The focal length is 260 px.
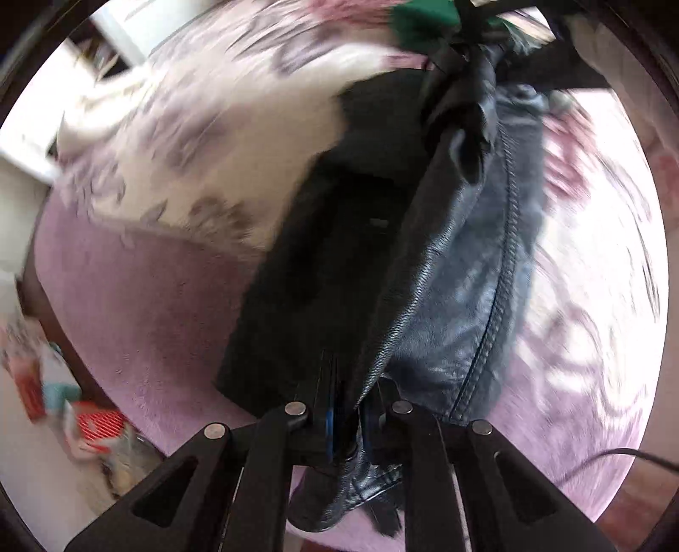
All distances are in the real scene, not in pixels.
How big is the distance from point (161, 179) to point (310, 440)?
1.265ft

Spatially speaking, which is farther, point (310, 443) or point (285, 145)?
point (285, 145)

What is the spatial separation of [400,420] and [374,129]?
256 millimetres

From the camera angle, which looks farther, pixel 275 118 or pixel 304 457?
pixel 275 118

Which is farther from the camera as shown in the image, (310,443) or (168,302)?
(168,302)

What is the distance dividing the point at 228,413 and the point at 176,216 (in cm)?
23.9

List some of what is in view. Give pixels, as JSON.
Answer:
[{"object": "black leather jacket", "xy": [458, 276]}, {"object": "thin cable", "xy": [619, 452]}]

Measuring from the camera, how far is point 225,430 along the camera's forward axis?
0.205 ft

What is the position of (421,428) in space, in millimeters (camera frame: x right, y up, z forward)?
(24, -41, 62)

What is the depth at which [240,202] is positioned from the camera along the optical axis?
26.5cm

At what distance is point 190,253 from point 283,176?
137mm

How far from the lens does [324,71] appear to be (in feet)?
0.98

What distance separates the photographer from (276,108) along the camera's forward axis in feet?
0.95

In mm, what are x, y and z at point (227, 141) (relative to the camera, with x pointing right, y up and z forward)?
(-148, 191, 286)

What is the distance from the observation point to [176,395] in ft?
0.76

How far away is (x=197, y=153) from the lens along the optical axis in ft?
0.95

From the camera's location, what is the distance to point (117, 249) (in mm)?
273

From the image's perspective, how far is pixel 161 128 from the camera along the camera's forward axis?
312 mm
